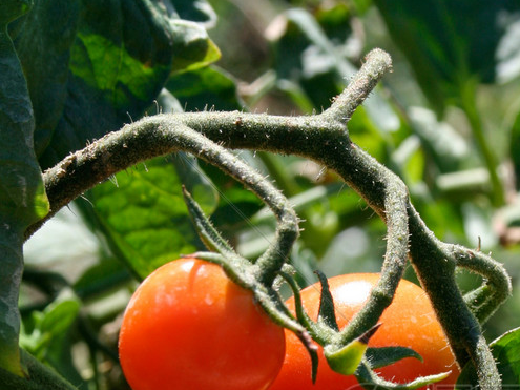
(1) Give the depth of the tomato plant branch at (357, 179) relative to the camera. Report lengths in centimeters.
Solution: 31.4 centimeters.
